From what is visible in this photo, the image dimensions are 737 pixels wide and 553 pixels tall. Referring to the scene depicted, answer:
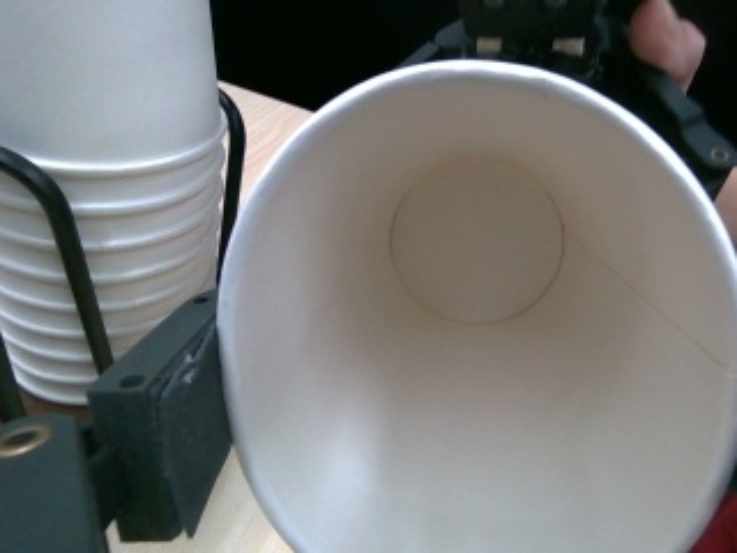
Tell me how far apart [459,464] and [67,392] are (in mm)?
180

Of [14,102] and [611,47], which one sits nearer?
[14,102]

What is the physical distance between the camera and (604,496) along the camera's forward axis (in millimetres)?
82

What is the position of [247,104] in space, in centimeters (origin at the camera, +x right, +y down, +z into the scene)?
(-12.0, -17.1, 50.9)

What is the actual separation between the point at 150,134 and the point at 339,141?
107mm

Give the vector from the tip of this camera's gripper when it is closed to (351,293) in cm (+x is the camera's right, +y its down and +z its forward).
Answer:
(-2.2, -0.3, 0.4)

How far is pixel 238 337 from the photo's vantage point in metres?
0.079

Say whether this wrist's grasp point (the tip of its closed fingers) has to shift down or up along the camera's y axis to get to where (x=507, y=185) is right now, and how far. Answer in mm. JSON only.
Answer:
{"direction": "up", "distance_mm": 31}

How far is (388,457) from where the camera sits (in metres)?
0.097

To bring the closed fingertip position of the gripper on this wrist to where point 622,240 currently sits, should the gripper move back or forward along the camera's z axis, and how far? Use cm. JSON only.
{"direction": "back", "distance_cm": 2.4}

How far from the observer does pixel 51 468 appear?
5.8 cm

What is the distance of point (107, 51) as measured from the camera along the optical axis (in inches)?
5.58

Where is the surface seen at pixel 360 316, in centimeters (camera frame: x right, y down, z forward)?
(-0.2, 1.0, 12.1)

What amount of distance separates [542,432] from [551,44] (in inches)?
5.37

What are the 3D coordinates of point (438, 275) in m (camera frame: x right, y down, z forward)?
(0.021, 0.000, 0.143)

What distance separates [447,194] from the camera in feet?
0.431

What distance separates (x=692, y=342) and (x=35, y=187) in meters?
0.164

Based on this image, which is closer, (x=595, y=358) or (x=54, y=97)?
(x=595, y=358)

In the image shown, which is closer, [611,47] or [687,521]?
[687,521]

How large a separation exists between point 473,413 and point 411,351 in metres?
0.024

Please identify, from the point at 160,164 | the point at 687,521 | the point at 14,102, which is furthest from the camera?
the point at 160,164

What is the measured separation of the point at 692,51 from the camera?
165mm

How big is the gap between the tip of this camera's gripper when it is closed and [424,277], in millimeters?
33

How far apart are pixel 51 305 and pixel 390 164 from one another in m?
0.146

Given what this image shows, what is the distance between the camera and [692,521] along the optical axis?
0.225 ft

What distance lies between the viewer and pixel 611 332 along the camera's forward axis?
3.73 inches

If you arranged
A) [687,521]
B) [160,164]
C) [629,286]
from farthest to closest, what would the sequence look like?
1. [160,164]
2. [629,286]
3. [687,521]
